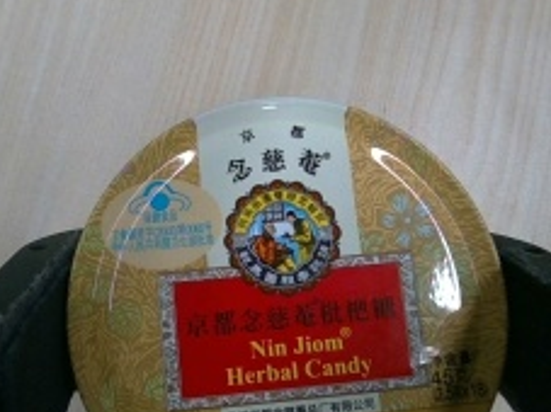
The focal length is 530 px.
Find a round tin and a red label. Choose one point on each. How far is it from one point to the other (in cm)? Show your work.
Round tin: pixel (290, 296), depth ≈ 8.0 cm
Red label: pixel (263, 342), depth ≈ 8.0 cm
Offset in the image plane ≈ 0.8 cm
Depth offset = 8.0 - 8.0 = 0.0 cm
Distance = sqrt(offset in the image plane^2 + depth offset^2) = sqrt(0.8^2 + 0.0^2) = 0.8 cm
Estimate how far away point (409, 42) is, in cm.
16.8
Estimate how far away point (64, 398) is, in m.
0.086
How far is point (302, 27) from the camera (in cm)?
16.8
